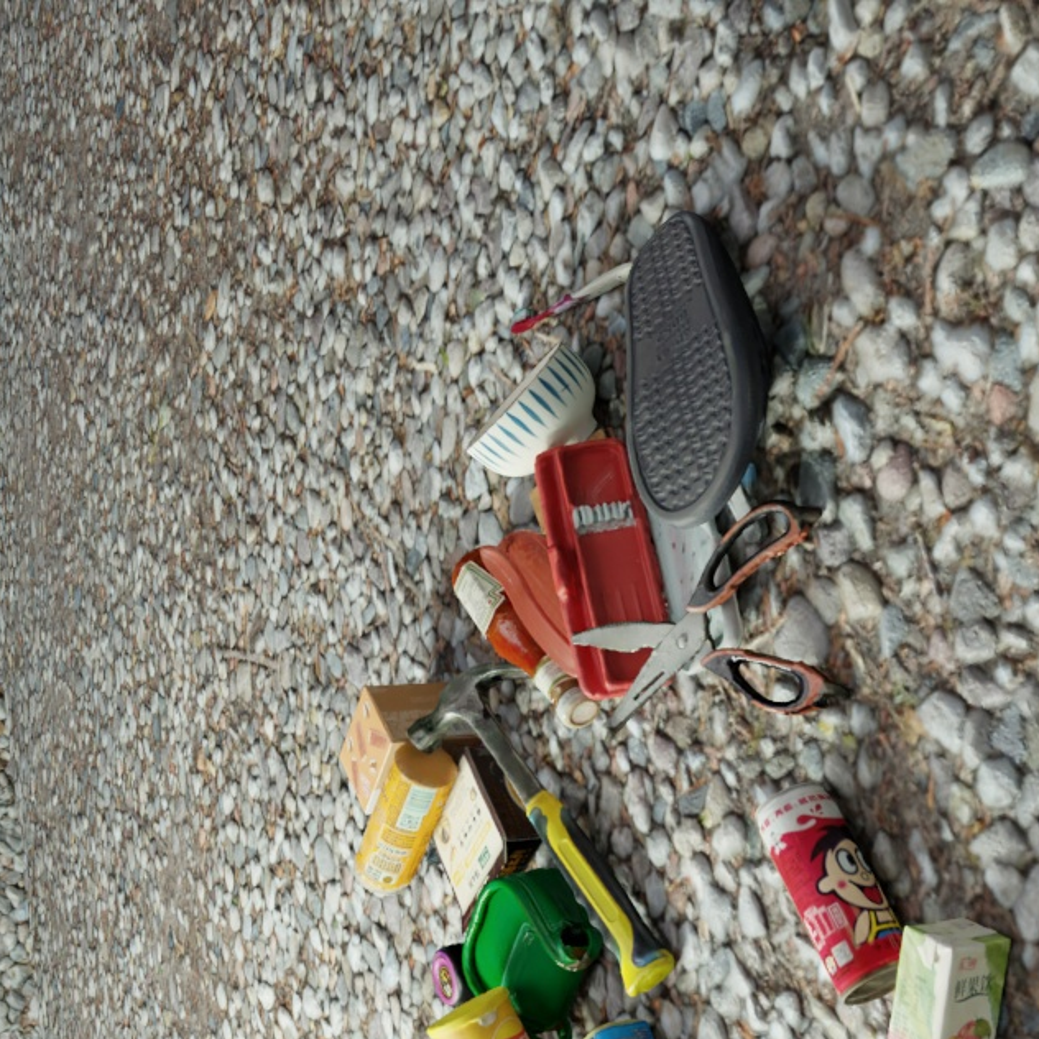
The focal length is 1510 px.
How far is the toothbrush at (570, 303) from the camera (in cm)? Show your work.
Edges: (511, 334), (630, 269)
True span across the line of sight ≈ 11.1 cm
Apparent span = √((630 - 511)² + (334 - 269)²) = 136 px
Depth = focal length · true span / apparent span = 1510 · 11.1 / 136 = 123.2 cm
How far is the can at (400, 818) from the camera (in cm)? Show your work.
Edges: (434, 749), (378, 894)
True span across the line of sight ≈ 13.9 cm
Apparent span = √((434 - 378)² + (894 - 749)²) = 155 px
Depth = focal length · true span / apparent span = 1510 · 13.9 / 155 = 135.4 cm
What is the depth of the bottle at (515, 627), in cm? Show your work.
Edges: (466, 554), (589, 725)
True span across the line of sight ≈ 17.4 cm
Apparent span = √((589 - 466)² + (725 - 554)²) = 211 px
Depth = focal length · true span / apparent span = 1510 · 17.4 / 211 = 124.5 cm
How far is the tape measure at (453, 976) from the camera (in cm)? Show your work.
Edges: (443, 946), (457, 1006)
True span across the line of sight ≈ 5.6 cm
Apparent span = √((457 - 443)² + (1006 - 946)²) = 62 px
Depth = focal length · true span / apparent span = 1510 · 5.6 / 62 = 136.4 cm
